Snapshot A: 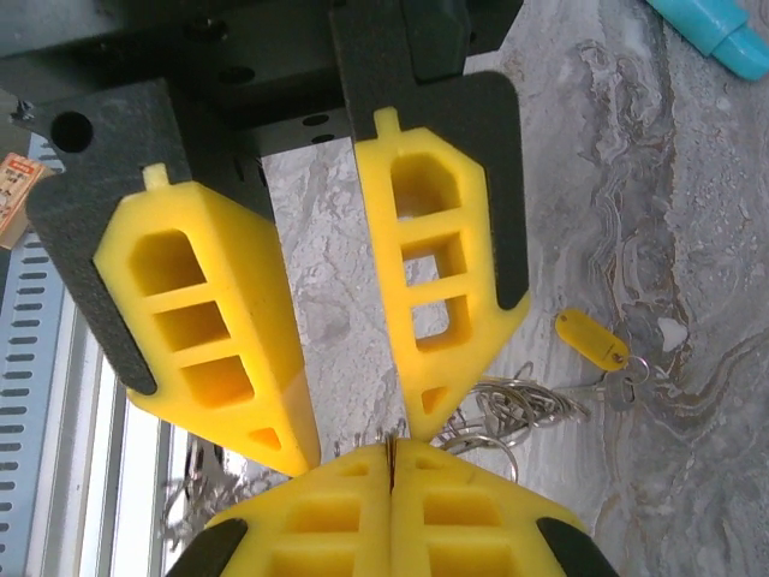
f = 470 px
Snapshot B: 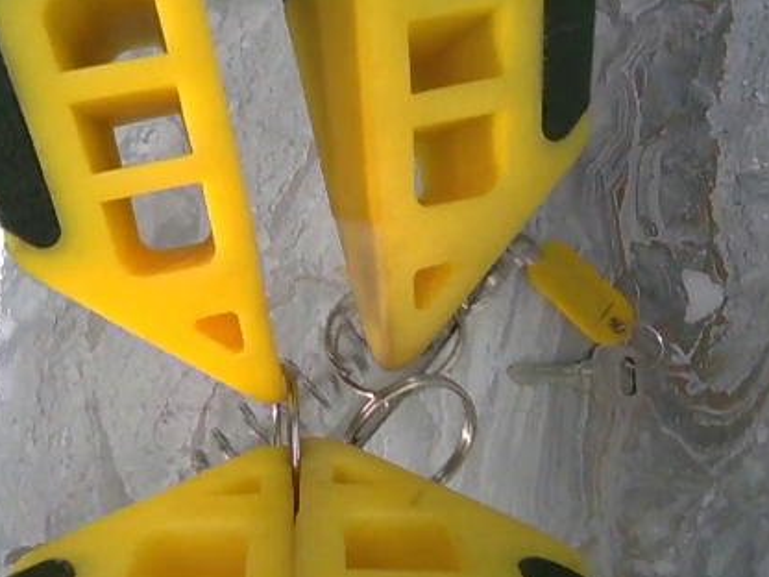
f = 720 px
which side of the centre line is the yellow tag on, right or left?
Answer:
right
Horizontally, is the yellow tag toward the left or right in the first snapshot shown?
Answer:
right
